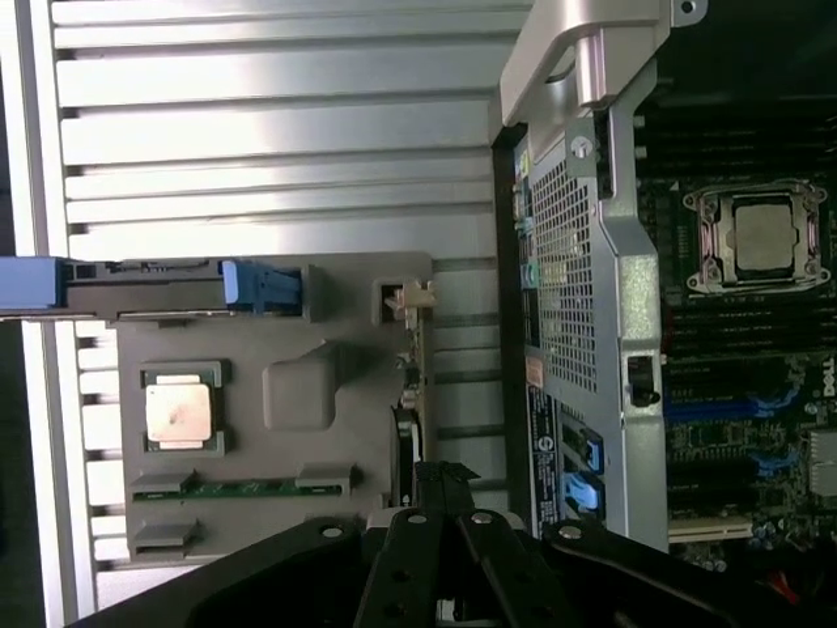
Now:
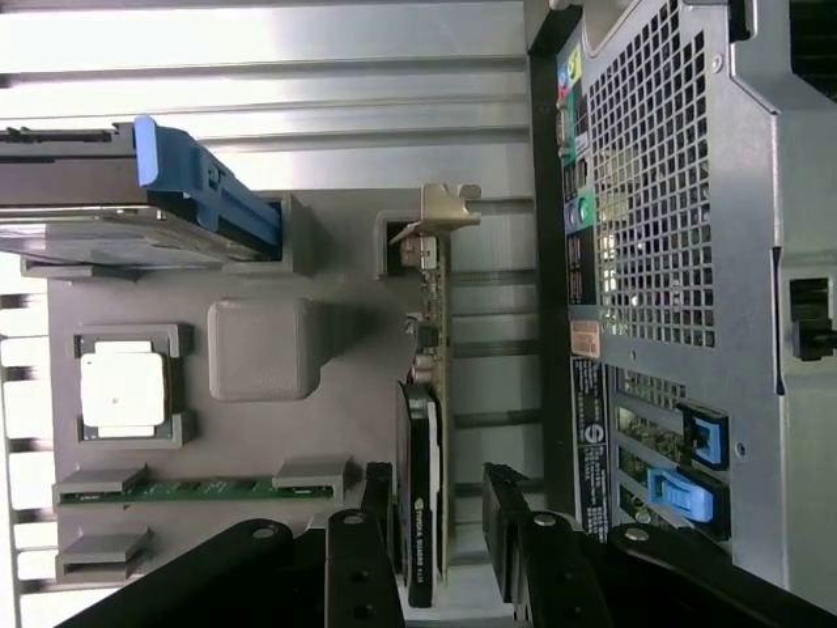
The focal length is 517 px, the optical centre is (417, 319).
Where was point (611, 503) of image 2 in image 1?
[559, 497]
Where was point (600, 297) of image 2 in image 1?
[542, 343]
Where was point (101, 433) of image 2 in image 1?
[162, 446]
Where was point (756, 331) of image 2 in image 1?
[612, 387]
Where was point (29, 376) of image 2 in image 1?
[100, 400]
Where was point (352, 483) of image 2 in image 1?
[356, 483]
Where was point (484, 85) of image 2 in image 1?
[458, 168]
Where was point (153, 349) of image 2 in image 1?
[201, 381]
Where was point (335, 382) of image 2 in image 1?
[342, 405]
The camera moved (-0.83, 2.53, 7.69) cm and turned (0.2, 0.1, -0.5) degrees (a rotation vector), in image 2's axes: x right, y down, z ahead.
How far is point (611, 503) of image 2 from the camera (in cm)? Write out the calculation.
Same point in image 1: (559, 497)
Lens distortion: small
Corrected for the turn = (559, 497) rotated by (-0.2, -0.1, 0.5) degrees = (557, 500)
Parallax in x = 557 − 611 = -54 px
Pixels from centre = 557 − 417 = 140 px
Depth = (focal length × move right − pixels from centre × move ahead) / parallax = (517 × (-0.83) − 140 × 7.69) / (-54) = (-429.11 − 1076.6) / (-54) = -1505.71 / (-54) = 27.9 cm
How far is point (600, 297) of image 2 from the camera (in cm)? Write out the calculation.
Same point in image 1: (542, 343)
Lens distortion: small
Corrected for the turn = (542, 343) rotated by (-0.2, -0.1, 0.5) degrees = (541, 346)
Parallax in x = 541 − 600 = -59 px
Pixels from centre = 541 − 417 = 124 px
Depth = (focal length × move right − pixels from centre × move ahead) / parallax = (517 × (-0.83) − 124 × 7.69) / (-59) = (-429.11 − 953.56) / (-59) = -1382.67 / (-59) = 23.4 cm
